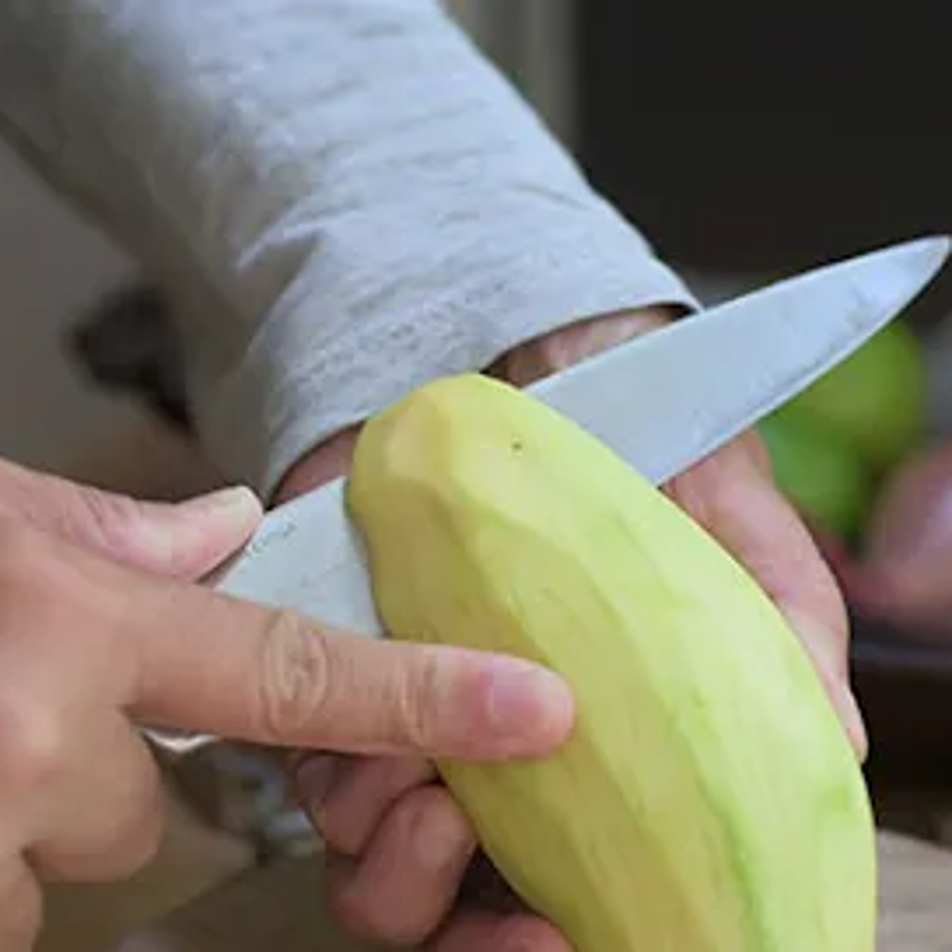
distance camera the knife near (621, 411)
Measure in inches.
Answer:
Estimated at 33.6 in.
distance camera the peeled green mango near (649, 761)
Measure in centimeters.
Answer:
It's roughly 79.2 cm from the lens.
